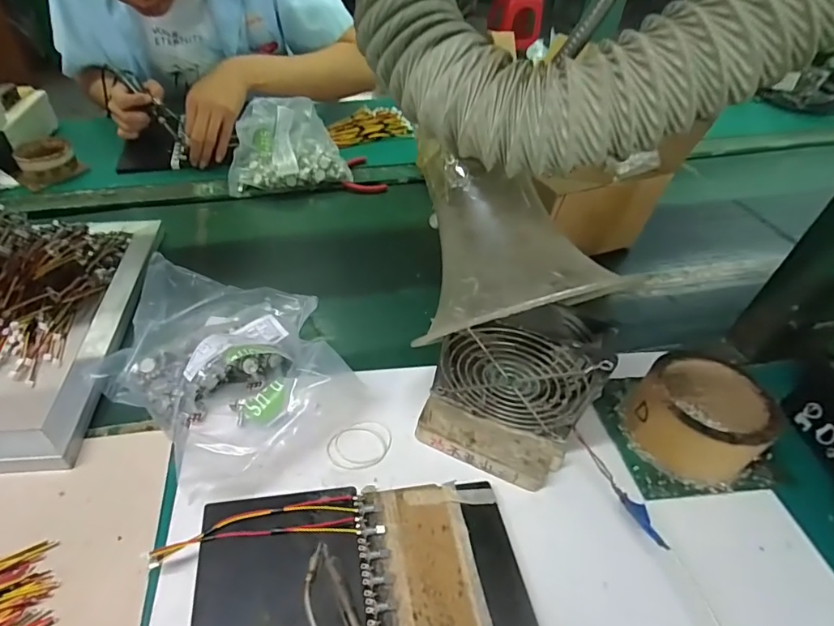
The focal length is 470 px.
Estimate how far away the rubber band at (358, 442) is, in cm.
41.9
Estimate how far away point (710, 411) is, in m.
0.376
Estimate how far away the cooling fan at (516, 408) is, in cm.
37.5
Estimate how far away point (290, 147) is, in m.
0.678
